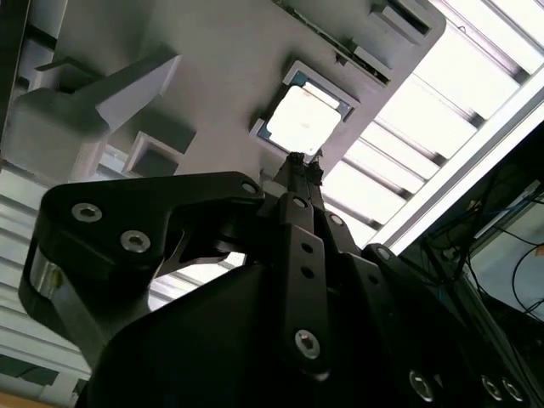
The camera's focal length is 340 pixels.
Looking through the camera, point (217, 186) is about 10.9 cm away.
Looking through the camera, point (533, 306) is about 138.7 cm away.
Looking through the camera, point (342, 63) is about 21.9 cm away.
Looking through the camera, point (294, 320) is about 6.7 cm away.
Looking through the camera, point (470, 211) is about 119.8 cm away.
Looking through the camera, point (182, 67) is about 23.7 cm away.
